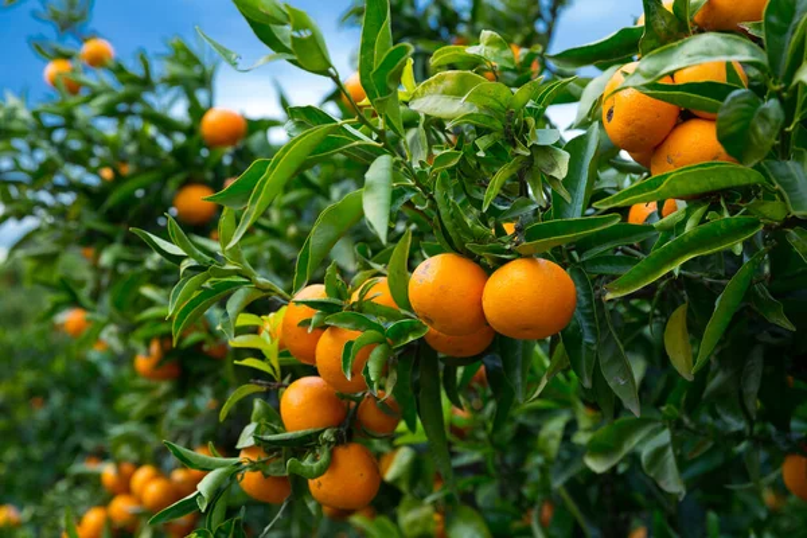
The estimated depth of the orange at <529, 299> from the camera is 75.8 centimetres.
The camera sees the green leaf at <685, 184> at a depth of 71.8 centimetres.
The spot at pixel <665, 143> sits 81.5 centimetres from the camera.
A straight line from the orange at <529, 299> to the green leaf at <685, 184> would be 12.2 centimetres long.
As the crow flies, the spot at pixel <731, 382> to the spot at pixel <665, 143> is 27.5 centimetres.
distance from the spot at pixel <198, 280> to the spot at pixel <331, 361> is roughly 11.8 centimetres
In camera coordinates, the spot at pixel <198, 280> has a depth of 87.5 centimetres.
The distance between the lens and the spot at pixel <731, 382> is 99.5 centimetres.
